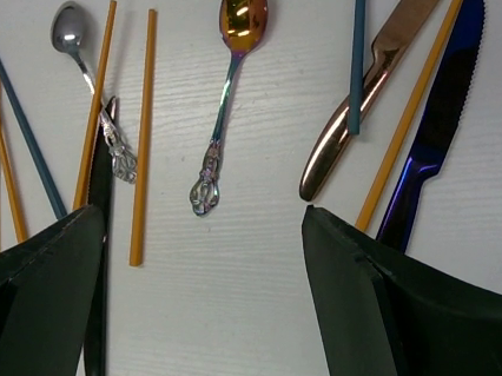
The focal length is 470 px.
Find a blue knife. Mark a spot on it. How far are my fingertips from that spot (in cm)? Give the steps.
Where the fingertips would meet: at (199, 216), depth ~ 14.9 cm
Blue knife: at (440, 124), depth ~ 26.2 cm
Ahead = object depth - fingertip depth = 26.2 - 14.9 = 11.3 cm
Right of the fingertips ~ 13.6 cm
Down from the fingertips ~ -3.6 cm
Total distance = sqrt(ahead**2 + right**2 + down**2) = sqrt(11.3**2 + 13.6**2 + (-3.6)**2) = 18.0 cm
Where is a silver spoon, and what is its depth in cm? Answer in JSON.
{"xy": [71, 30], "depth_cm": 35.9}
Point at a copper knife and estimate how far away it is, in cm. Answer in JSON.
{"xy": [404, 24], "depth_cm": 27.5}
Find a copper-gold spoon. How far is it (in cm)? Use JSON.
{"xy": [242, 6], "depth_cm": 29.6}
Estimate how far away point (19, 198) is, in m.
0.38
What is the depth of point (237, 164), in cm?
30.8
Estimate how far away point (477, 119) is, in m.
0.26
